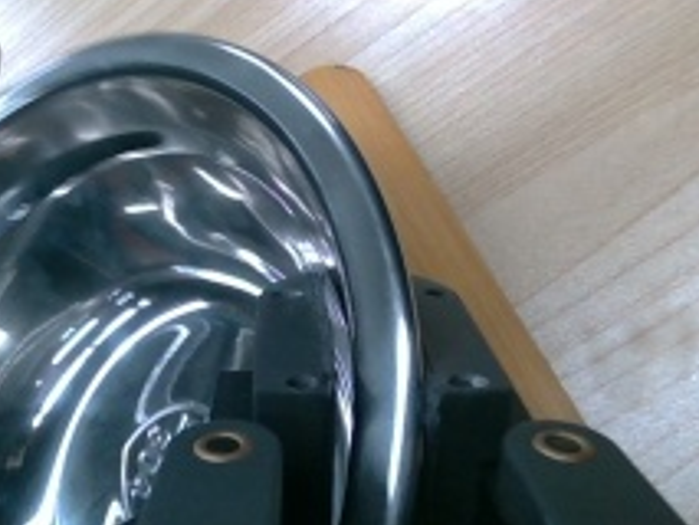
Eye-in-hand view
The bowl at (x=90, y=339) is how far from the camera? Reply in plain English. The camera is 16.2 cm from the bowl at (x=90, y=339).
Which sits in front relative to the camera, the surface at (x=648, y=421) or the surface at (x=411, y=159)? Reply in plain English. The surface at (x=648, y=421) is in front.
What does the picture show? Dark gripper fingers straddle the rim of a shiny metal bowl, with a flat orange-brown piece beside it on a light wood-grain surface.
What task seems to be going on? Gripping a bowl by its rim
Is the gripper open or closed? Closed on the rim
